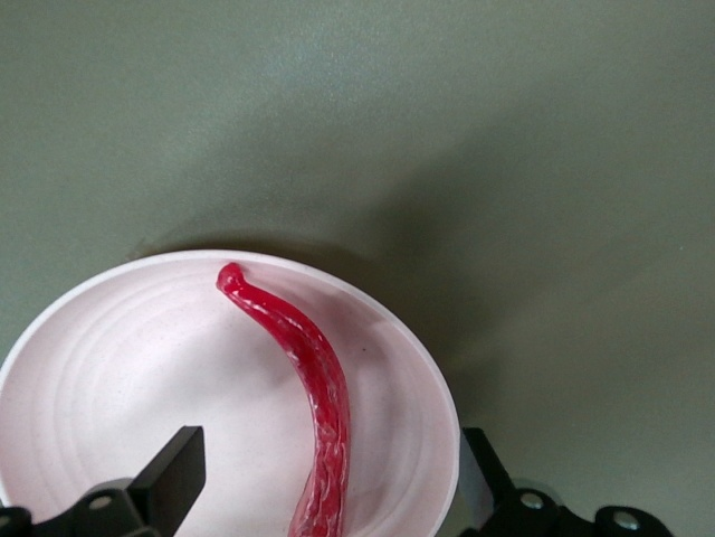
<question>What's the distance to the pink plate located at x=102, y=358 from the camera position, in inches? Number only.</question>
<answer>7.4</answer>
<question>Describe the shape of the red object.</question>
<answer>It is long, thin and curved.</answer>
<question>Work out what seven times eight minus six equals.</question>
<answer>Seven times eight minus six equals fifty.</answer>
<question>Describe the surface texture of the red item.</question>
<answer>Shiny and wrinkled</answer>
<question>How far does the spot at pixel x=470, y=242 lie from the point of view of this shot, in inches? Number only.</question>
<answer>7.4</answer>
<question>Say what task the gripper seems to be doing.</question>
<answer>It seems to be picking up a red chili from a plate or placing it there.</answer>
